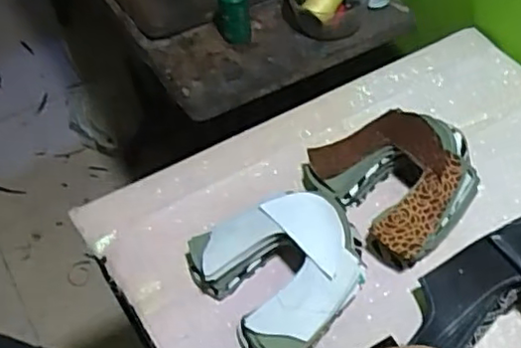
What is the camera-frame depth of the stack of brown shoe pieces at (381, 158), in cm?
72.5
